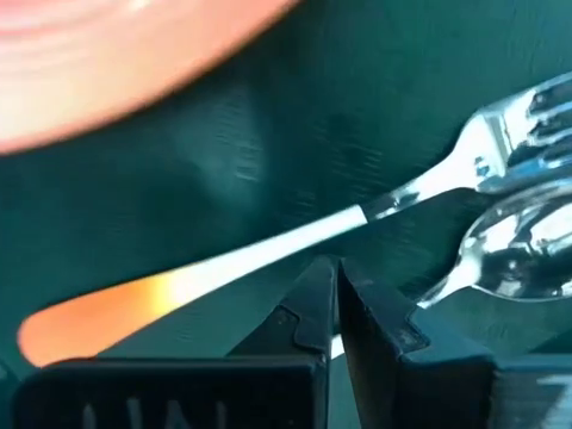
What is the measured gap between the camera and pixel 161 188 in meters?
0.12

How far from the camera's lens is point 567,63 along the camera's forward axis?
10.4 cm

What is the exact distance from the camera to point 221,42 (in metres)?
0.11

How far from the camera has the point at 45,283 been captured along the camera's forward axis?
12.6 cm

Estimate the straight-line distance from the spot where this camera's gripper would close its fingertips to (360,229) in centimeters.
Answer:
1.7

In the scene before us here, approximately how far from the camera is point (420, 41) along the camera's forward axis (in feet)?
0.35

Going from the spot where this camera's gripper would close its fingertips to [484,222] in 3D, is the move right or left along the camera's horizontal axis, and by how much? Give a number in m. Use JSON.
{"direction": "right", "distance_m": 0.042}

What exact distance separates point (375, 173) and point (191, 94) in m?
0.06

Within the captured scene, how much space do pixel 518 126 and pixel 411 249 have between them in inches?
1.78

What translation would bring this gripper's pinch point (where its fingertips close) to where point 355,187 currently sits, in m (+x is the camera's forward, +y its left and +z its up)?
(0.005, -0.005, 0.027)

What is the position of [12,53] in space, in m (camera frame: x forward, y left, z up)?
(0.110, 0.076, 0.045)

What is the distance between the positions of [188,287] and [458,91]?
0.10 meters

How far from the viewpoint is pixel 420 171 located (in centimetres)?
10.9

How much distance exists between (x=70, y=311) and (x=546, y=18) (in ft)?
0.55

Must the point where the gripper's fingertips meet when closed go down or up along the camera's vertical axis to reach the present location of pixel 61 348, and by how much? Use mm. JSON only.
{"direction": "down", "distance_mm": 26}

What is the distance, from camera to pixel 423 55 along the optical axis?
106 mm

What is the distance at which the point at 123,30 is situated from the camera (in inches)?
4.25

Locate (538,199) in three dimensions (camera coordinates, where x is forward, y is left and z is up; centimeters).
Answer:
(10.7, -7.2, 0.4)

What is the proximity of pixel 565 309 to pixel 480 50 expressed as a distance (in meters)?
0.08

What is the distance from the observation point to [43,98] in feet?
0.37

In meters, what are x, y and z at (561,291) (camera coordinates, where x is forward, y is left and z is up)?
(0.112, -0.083, -0.023)

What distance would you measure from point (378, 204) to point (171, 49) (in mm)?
73
